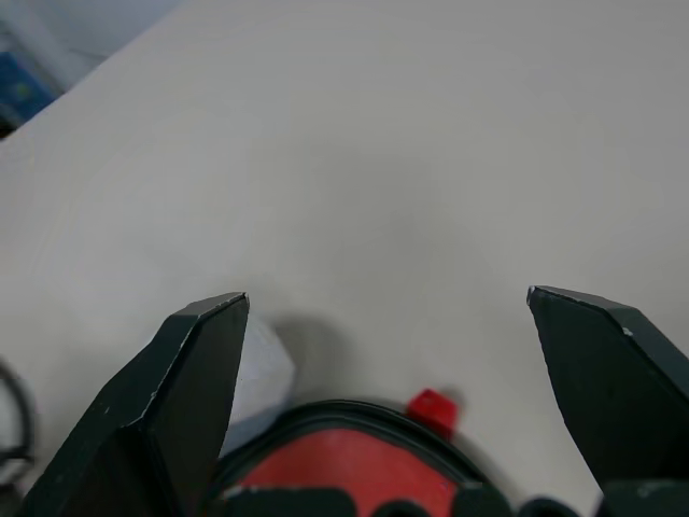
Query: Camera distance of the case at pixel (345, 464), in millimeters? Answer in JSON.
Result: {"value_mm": 203}
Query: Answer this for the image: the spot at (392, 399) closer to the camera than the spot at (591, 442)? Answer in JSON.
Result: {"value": false}
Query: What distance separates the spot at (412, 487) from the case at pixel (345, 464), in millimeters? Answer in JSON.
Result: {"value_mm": 33}
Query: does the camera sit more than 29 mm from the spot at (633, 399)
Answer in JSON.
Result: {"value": true}
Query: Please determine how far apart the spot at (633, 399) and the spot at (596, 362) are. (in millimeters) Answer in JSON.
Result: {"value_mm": 10}
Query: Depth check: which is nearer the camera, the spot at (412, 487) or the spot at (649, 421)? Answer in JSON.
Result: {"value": "spot at (649, 421)"}
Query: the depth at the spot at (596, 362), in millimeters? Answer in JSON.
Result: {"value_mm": 76}
